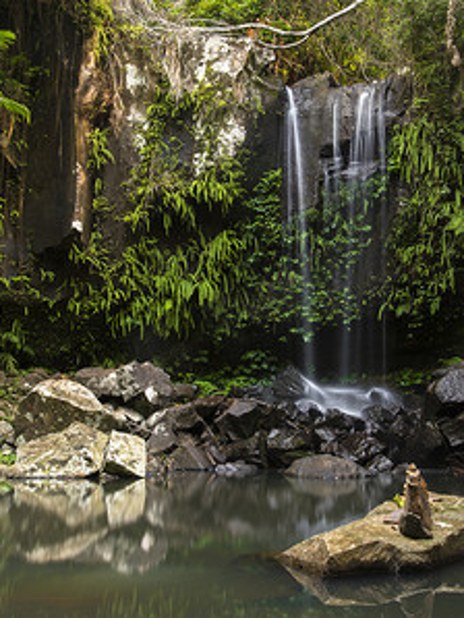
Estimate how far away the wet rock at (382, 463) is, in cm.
792.2
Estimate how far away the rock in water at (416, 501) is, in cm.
324.2
